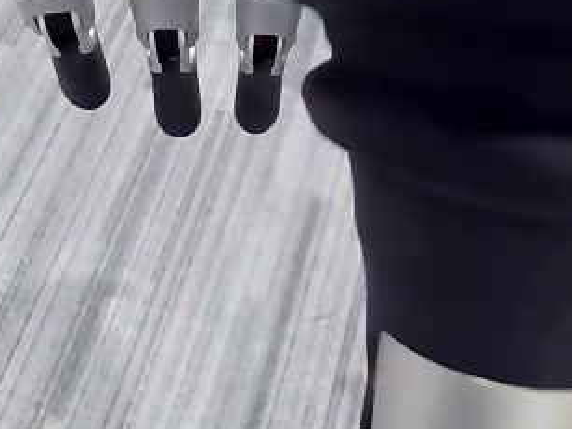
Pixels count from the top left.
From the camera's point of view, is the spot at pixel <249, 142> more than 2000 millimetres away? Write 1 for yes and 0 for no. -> 0
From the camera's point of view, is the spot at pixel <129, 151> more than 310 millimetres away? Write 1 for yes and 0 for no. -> 1
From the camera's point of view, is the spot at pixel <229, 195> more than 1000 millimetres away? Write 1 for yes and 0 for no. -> 0
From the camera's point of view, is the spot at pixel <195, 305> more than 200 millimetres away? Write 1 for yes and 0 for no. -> 1
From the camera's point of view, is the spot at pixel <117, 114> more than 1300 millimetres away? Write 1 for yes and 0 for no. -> 0
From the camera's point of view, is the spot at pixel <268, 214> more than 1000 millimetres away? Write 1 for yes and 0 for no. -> 0
